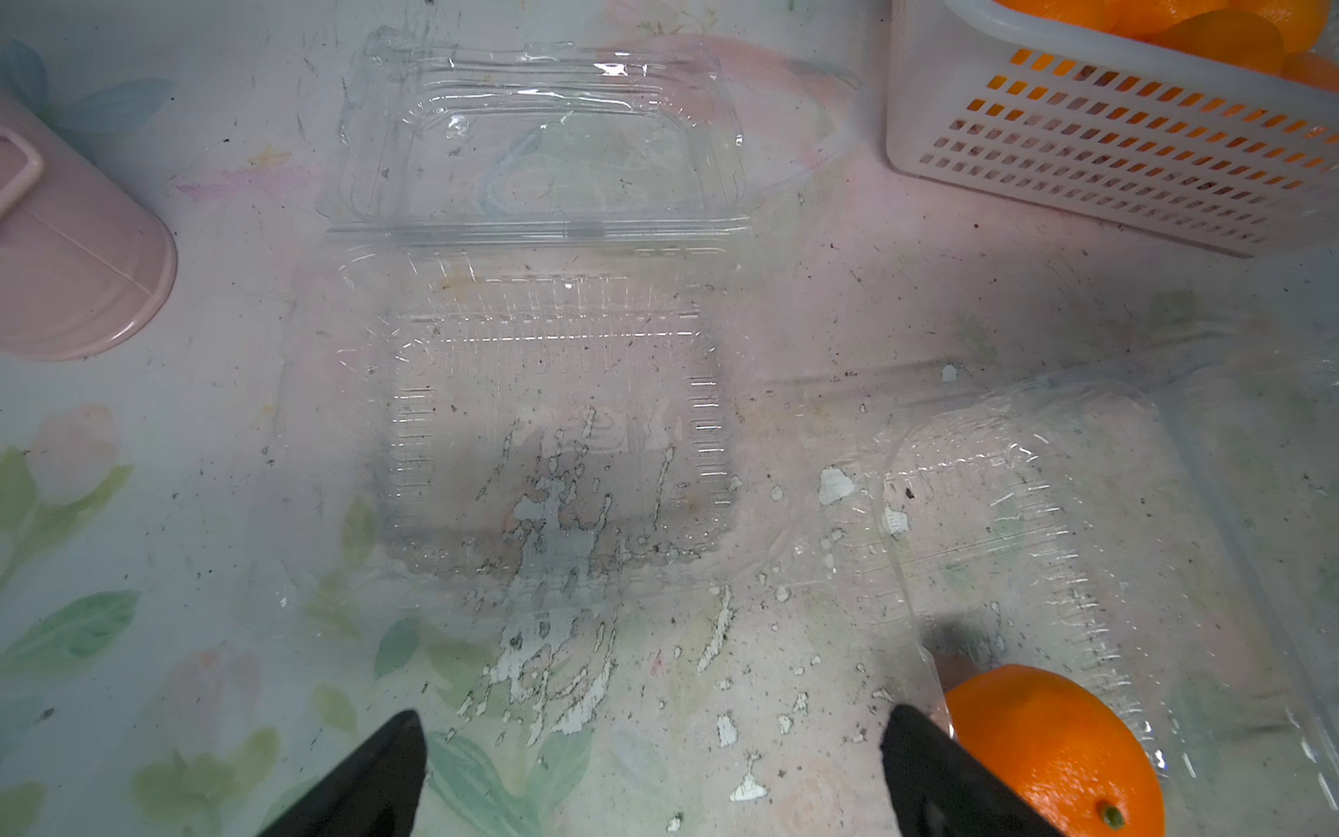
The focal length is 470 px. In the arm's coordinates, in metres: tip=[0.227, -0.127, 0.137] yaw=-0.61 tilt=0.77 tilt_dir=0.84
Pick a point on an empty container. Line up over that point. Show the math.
Empty container: at (549, 405)
Where the gripper would land: (622, 648)
Offset right in the picture ≈ -0.040 m
Offset up in the picture ≈ 0.111 m
Picture right, in the arm's axes = (cos(yaw), sin(yaw)) = (cos(-0.61), sin(-0.61)) = (0.820, -0.573)
Picture up, in the arm's axes = (-sin(yaw), cos(yaw)) = (0.573, 0.820)
Move = offset right * picture right + offset up * picture up = -0.040 * (0.820, -0.573) + 0.111 * (0.573, 0.820) = (0.031, 0.114) m
Target = tip + move = (0.227, -0.127) + (0.031, 0.114) = (0.258, -0.013) m
Length of the move = sqrt(0.031^2 + 0.114^2) = 0.118 m
Lined up before moving (within 0.02 m)? 0.118 >= 0.02, so no
